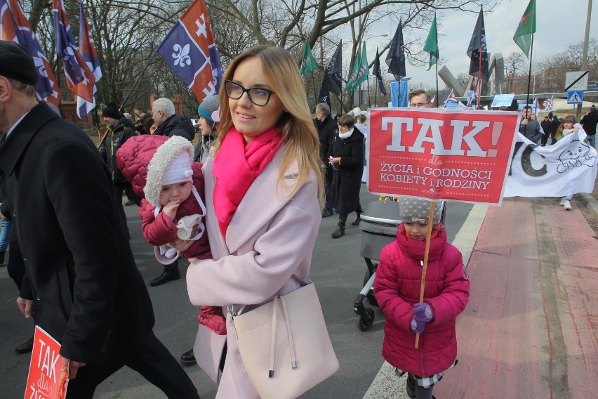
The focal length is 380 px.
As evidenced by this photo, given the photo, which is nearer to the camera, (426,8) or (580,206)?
(580,206)

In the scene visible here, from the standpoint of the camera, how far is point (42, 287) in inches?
61.1

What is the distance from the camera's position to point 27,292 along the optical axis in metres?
1.95

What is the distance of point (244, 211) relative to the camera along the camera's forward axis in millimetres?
1375

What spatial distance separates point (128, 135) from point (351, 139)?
345 cm

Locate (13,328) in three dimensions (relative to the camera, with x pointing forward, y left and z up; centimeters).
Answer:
(362, 269, -121)

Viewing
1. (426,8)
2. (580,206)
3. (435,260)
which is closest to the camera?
(435,260)

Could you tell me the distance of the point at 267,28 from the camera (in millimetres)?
17266

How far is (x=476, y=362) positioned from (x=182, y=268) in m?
3.56

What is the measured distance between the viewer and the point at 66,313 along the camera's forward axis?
1.53m

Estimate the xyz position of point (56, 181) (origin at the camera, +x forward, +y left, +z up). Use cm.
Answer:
(138, 87, 6)

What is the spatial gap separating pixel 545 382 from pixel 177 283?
365 centimetres

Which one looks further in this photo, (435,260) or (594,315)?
(594,315)

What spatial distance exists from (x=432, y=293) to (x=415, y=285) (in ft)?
0.35

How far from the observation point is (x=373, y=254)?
361 cm

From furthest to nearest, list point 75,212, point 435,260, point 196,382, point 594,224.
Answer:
1. point 594,224
2. point 196,382
3. point 435,260
4. point 75,212

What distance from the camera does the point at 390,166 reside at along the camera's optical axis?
2283mm

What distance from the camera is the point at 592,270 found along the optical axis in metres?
4.62

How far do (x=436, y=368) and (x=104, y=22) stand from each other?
22317 millimetres

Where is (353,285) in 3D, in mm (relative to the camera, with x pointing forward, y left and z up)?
(4359, -617, -975)

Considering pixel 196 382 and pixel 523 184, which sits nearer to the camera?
pixel 196 382

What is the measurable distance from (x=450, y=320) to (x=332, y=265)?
275cm

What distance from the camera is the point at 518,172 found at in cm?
817
